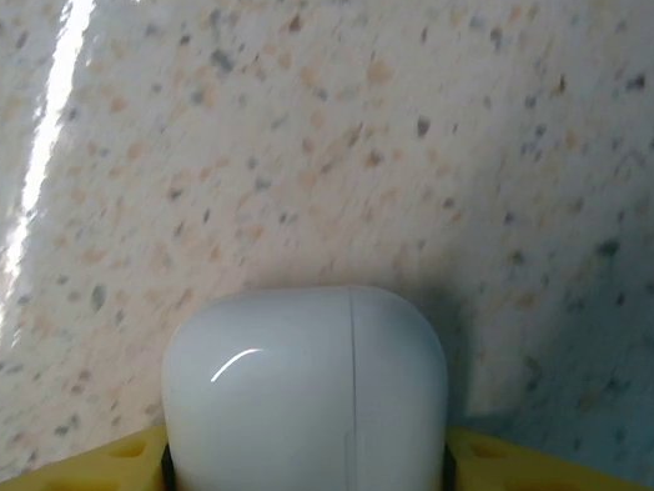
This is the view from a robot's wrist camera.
- distance camera the spot at pixel column 362, row 317
Use inches. Answer in JSON.
- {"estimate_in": 2.8}
- The spot at pixel column 266, row 74 — depth? Use inches. Answer in JSON.
- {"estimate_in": 3.2}
- Distance, the spot at pixel column 69, row 154 to the spot at pixel column 10, row 75? Use inches. Answer in JSON.
- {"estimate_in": 0.6}
- The spot at pixel column 69, row 154 — depth? Use inches. Answer in JSON.
- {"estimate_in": 3.3}
- Depth to the spot at pixel column 620, row 169, please. Use inches. Answer in JSON.
- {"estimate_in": 3.4}
- From the camera, how far is the spot at pixel column 10, row 75? Use inches. Answer in JSON.
- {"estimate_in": 3.2}
